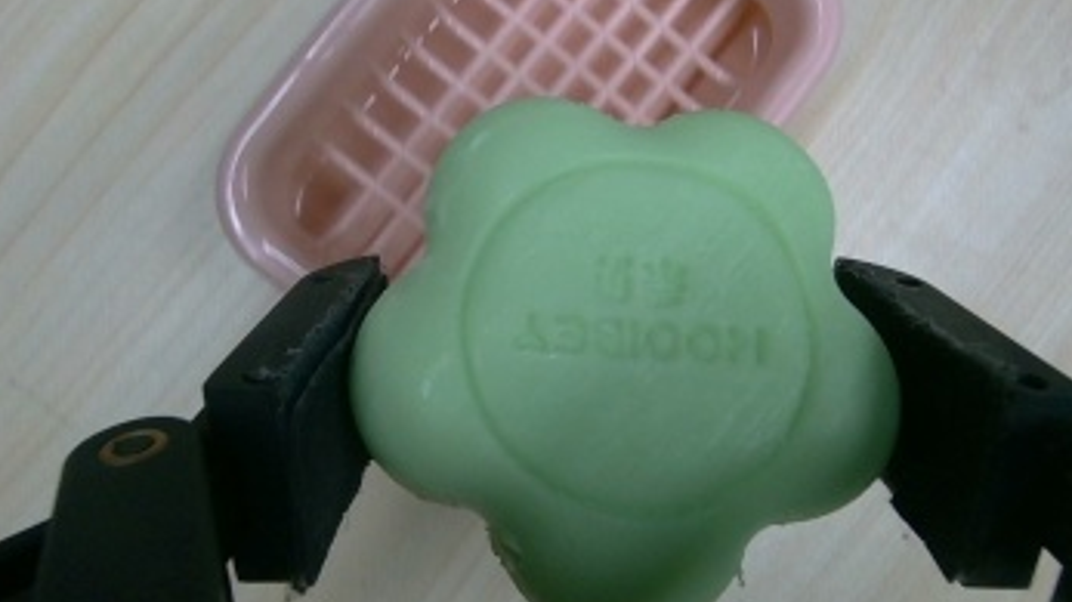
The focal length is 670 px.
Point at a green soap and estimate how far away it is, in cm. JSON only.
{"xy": [625, 387], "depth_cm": 6.8}
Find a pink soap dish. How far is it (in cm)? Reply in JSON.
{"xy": [634, 1], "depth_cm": 16.1}
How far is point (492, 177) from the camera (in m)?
0.071
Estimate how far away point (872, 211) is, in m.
0.169
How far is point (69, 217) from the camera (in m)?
0.161
